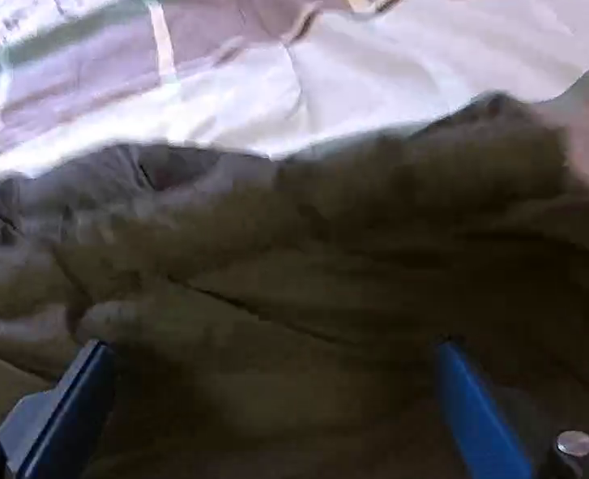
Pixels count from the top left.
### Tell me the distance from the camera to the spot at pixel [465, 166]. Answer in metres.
0.126m.

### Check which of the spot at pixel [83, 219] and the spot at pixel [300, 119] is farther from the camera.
The spot at pixel [300, 119].

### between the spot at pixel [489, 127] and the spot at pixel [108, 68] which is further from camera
The spot at pixel [108, 68].

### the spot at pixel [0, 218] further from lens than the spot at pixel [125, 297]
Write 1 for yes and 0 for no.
1

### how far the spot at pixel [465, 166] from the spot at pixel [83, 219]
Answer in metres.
0.116m.

